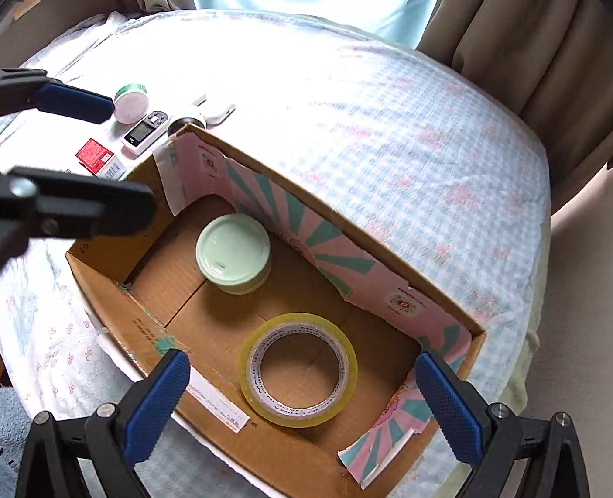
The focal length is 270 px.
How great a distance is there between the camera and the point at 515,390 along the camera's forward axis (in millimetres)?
227

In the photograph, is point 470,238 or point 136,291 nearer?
point 136,291

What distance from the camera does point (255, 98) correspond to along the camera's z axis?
378 mm

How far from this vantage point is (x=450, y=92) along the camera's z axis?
419mm

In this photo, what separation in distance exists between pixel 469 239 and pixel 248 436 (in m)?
0.318

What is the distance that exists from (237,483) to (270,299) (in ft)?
0.641

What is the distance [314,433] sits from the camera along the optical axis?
0.203 m

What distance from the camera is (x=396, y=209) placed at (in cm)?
30.4

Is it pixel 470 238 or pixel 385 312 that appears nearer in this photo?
pixel 385 312

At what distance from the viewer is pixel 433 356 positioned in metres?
0.096

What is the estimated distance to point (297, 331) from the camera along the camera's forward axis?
0.245 metres

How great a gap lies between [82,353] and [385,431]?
34.1 cm

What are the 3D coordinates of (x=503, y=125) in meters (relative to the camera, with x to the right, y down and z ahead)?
(0.400, -0.267, 0.395)

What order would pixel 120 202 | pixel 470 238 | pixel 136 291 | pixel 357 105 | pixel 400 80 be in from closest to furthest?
pixel 120 202, pixel 136 291, pixel 470 238, pixel 357 105, pixel 400 80

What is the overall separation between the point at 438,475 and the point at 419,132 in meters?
0.453

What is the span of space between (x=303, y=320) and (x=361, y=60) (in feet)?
1.669

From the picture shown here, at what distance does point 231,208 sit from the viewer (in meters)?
0.293

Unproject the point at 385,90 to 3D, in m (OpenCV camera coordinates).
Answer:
(0.137, -0.282, 0.399)

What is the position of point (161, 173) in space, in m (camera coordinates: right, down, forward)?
(-0.140, -0.078, 0.228)

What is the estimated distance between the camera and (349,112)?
0.367 m

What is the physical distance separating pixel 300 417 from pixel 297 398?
0.043 m

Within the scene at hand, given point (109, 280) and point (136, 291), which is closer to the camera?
point (109, 280)

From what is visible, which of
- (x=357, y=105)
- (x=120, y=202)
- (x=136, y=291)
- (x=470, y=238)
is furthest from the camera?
(x=357, y=105)
